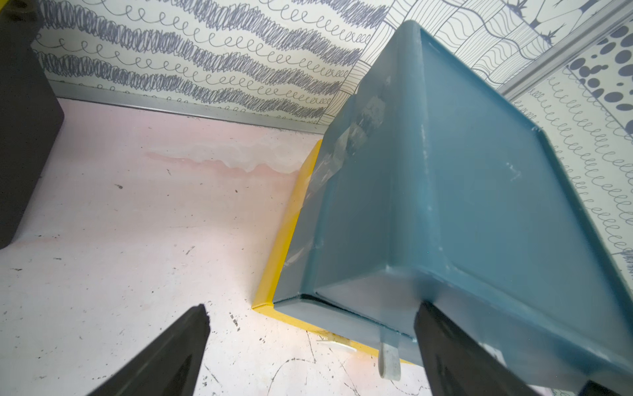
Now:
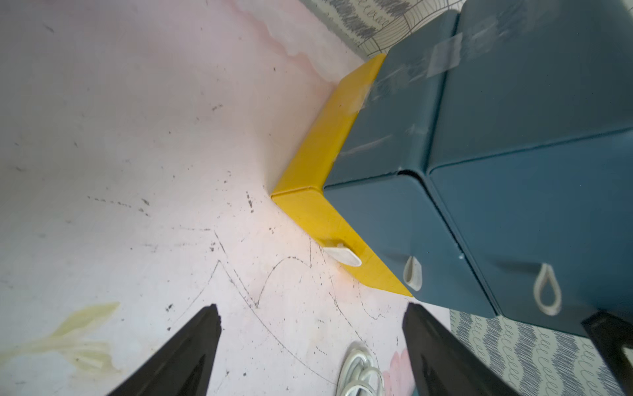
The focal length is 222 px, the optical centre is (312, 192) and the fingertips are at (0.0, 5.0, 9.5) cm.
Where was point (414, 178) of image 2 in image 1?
[311, 299]
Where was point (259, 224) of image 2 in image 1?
[248, 339]
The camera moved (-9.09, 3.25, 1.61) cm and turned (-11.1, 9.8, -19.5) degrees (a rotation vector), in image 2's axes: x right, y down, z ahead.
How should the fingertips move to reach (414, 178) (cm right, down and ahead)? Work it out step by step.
Same point in image 1: (311, 299)
Lens distortion: small
Corrected for the turn = (311, 299) rotated by (11.1, -9.8, 19.5) degrees = (247, 240)
Disparity in x = 247 - 414 = -167 px
Pixels from centre = 247 - 312 = -65 px
Depth = (focal length × move right - pixels from centre × move ahead) / disparity = (222 × (-9.09) - (-65) × 1.61) / (-167) = (-2017.98 - (-104.65)) / (-167) = -1913.33 / (-167) = 11.5 cm
Right of the camera = (x - centre x) × depth / focal length = (414 - 312) × 11.5 / 222 = 5.3 cm
Down from the camera = (y - centre y) × depth / focal length = (178 - 192) × 11.5 / 222 = -0.7 cm
From the fingertips = (right, down, depth) - fingertips = (5.3, -0.7, 11.5) - (0.0, 5.0, 9.5) = (5.3, -5.7, 2.0) cm
Between the fingers? no
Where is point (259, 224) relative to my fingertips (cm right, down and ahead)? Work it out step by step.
Same point in image 1: (248, 339)
Lens distortion: small
Corrected for the turn = (248, 339) rotated by (11.1, -9.8, 19.5) degrees = (174, 259)
Disparity in x = 174 - 259 = -85 px
Pixels from centre = 174 - 312 = -138 px
Depth = (focal length × move right - pixels from centre × move ahead) / disparity = (222 × (-9.09) - (-138) × 1.61) / (-85) = (-2017.98 - (-222.18)) / (-85) = -1795.8 / (-85) = 21.1 cm
Right of the camera ≈ -5.0 cm
Down from the camera ≈ 2.8 cm
From the fingertips = (right, down, depth) - fingertips = (-5.0, 2.8, 21.1) - (0.0, 5.0, 9.5) = (-5.0, -2.2, 11.6) cm
Between the fingers? no
